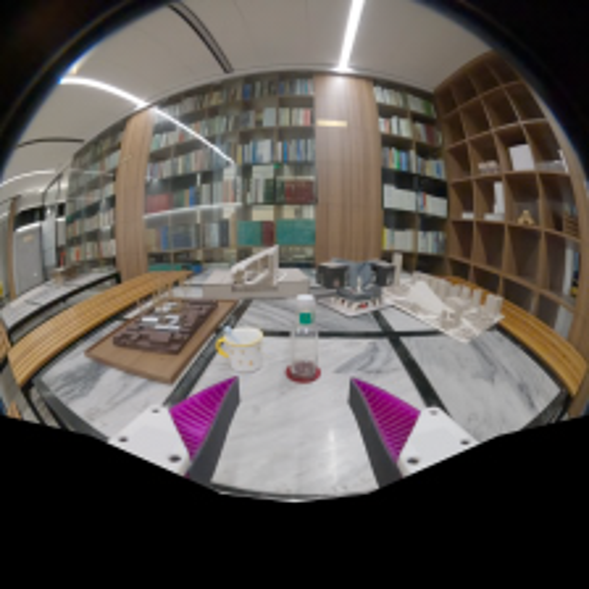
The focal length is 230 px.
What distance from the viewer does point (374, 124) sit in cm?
203.1

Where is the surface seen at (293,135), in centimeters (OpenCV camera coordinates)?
(-2.0, -192.0, 230.7)

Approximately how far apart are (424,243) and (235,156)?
247.4cm

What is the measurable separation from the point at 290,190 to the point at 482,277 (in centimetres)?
244.3

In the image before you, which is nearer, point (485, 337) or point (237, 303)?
point (485, 337)

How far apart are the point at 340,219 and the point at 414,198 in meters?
0.962

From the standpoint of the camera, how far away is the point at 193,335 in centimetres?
72.2

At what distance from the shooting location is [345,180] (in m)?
2.268

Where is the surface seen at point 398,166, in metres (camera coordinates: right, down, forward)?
(1.206, -1.479, 2.182)

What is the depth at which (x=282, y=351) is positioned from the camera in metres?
0.674

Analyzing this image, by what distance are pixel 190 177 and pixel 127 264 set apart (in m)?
1.604

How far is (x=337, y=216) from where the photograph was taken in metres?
2.388

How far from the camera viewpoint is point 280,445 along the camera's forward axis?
1.141ft

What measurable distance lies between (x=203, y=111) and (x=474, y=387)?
3526 millimetres

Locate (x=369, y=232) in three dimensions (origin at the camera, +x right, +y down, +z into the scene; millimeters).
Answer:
(829, -680, 2408)

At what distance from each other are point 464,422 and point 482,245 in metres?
2.406

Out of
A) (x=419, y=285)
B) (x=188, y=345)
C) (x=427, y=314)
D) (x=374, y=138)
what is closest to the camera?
(x=188, y=345)

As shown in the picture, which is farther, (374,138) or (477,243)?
(374,138)

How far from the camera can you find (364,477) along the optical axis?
0.876 ft

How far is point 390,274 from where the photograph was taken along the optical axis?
962mm

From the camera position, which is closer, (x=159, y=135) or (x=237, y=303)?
(x=237, y=303)

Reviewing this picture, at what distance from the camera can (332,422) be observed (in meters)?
0.405

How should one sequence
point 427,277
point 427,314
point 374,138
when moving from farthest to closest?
point 374,138 → point 427,277 → point 427,314
